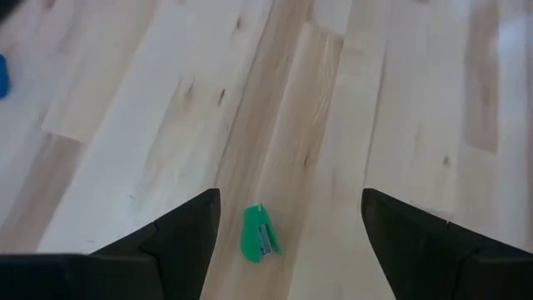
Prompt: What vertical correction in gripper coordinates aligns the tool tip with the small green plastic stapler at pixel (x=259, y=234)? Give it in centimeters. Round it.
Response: down by 6 centimeters

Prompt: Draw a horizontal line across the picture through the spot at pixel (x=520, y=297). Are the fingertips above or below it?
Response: above

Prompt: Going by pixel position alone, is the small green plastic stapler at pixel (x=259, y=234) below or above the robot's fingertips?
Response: below

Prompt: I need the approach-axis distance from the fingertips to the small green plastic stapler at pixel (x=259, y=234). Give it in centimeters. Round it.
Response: approx. 6 centimeters

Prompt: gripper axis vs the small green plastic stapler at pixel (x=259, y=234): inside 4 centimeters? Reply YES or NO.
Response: NO

